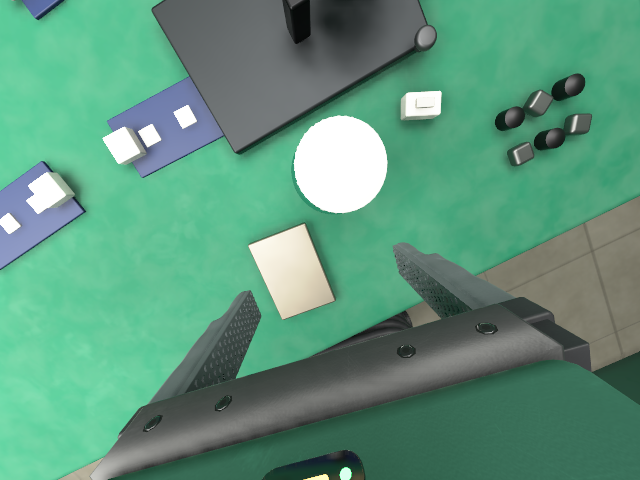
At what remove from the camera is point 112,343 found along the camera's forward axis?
15.26 inches

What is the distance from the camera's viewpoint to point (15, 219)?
335 millimetres

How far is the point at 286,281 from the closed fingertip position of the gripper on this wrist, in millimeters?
186

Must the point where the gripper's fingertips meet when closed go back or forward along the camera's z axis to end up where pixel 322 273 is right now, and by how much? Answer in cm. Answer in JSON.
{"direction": "forward", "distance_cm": 17.4}

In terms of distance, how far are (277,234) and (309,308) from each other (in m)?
0.124

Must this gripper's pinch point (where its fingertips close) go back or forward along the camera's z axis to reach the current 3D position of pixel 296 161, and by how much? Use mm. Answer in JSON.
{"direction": "forward", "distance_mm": 27}

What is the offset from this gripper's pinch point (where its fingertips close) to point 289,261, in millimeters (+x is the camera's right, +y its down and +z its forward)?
(-48, 0, 169)

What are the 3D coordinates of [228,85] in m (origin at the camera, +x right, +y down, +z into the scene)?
(-0.111, -0.188, 0.294)

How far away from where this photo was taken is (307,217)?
1.151ft

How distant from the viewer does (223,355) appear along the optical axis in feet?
0.405

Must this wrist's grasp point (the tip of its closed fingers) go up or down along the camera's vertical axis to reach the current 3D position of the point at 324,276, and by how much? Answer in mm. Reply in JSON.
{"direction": "down", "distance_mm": 22}

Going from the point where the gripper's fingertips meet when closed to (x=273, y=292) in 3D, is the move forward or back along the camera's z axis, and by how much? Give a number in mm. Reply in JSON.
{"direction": "forward", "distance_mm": 179}

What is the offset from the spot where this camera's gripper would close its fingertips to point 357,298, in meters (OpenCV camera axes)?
(0.055, 0.060, 0.197)

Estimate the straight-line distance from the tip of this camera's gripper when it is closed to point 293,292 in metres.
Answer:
0.191

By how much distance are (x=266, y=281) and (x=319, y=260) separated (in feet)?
0.278

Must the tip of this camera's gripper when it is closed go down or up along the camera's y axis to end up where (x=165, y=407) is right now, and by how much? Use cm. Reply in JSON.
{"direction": "down", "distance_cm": 1.7}

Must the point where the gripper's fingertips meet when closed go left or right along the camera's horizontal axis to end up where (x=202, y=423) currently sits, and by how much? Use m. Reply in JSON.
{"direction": "left", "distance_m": 0.033}

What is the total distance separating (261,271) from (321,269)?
8.8 centimetres

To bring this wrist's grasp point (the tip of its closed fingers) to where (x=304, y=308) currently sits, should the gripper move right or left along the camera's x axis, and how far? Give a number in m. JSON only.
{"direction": "left", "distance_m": 0.027}

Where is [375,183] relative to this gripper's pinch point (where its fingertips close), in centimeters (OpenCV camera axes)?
(4.6, -8.2, 3.2)
